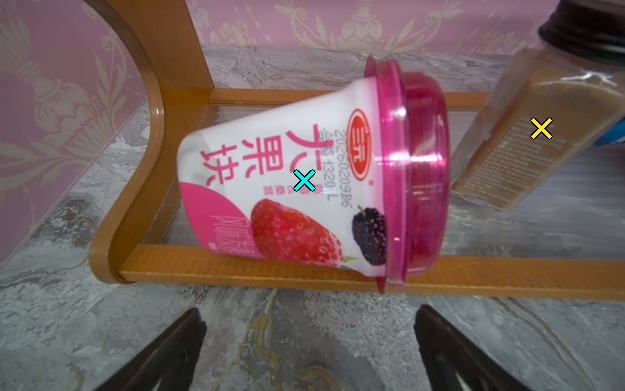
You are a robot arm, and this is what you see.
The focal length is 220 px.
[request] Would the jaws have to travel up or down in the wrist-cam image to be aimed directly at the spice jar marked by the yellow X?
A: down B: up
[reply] B
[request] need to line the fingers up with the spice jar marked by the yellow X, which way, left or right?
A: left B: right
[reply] B
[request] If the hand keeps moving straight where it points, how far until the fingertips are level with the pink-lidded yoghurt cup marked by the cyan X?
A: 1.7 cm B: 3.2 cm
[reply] A
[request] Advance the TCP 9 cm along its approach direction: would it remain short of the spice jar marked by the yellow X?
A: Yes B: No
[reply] B
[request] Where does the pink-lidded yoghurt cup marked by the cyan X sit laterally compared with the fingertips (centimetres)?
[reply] Left by 0.2 cm
